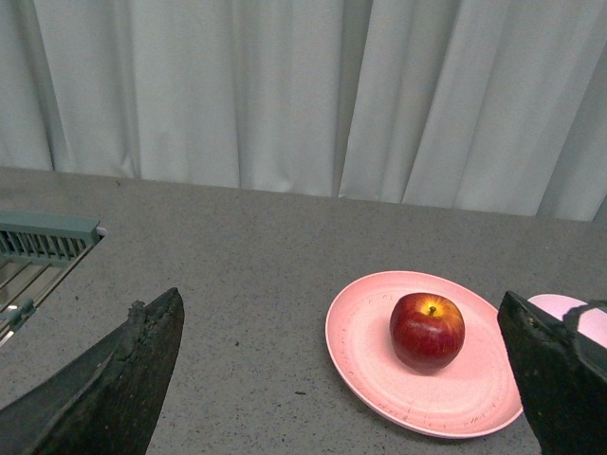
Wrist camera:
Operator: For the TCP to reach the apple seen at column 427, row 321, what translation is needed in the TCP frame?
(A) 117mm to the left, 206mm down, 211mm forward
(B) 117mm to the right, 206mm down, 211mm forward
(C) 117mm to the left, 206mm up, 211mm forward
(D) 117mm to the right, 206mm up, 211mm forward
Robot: B
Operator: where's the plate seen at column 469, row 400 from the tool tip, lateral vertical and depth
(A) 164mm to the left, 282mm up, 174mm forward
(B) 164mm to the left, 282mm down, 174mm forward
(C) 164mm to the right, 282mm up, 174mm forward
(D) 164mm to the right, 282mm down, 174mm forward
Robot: D
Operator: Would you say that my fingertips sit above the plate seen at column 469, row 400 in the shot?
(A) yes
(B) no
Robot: A
